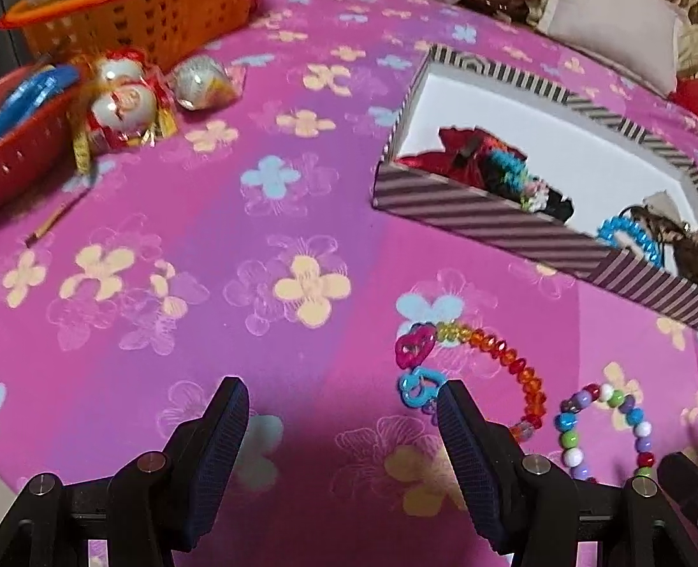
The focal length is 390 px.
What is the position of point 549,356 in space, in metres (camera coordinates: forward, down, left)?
(0.188, 0.038, -0.107)

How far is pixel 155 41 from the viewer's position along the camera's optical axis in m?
0.290

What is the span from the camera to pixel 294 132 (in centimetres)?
27.7

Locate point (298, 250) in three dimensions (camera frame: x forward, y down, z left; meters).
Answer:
(0.213, -0.018, 0.028)

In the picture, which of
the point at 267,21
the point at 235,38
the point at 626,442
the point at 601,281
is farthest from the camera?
the point at 267,21

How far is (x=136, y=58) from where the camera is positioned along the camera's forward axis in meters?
0.261

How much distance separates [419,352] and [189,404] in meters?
0.107

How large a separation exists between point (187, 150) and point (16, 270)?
14.9cm

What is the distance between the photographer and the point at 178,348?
0.565ft

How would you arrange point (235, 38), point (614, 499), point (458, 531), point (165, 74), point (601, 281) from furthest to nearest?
point (235, 38) → point (165, 74) → point (601, 281) → point (458, 531) → point (614, 499)

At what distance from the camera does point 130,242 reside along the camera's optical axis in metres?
0.206

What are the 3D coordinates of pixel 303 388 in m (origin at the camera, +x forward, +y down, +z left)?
(0.168, 0.046, 0.020)

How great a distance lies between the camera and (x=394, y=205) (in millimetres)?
227

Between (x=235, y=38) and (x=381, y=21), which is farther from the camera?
(x=381, y=21)

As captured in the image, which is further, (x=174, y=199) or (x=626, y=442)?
(x=174, y=199)

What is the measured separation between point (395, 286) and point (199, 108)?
0.228 meters

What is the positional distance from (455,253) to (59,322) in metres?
0.228

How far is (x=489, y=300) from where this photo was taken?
0.206 metres

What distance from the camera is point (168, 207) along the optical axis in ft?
0.735

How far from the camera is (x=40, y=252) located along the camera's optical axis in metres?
0.196

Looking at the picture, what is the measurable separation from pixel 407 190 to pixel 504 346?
100 millimetres

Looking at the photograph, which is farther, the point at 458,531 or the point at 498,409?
the point at 498,409

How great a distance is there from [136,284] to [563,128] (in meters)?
0.393
